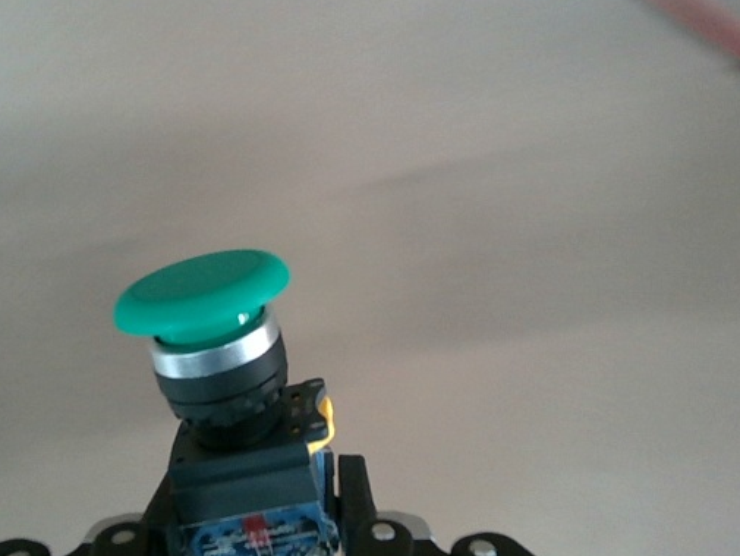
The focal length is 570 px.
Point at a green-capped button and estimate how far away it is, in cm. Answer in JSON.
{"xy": [207, 298], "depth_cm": 11.9}
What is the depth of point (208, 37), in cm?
20.1
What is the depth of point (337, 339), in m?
0.251
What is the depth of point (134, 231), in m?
0.228
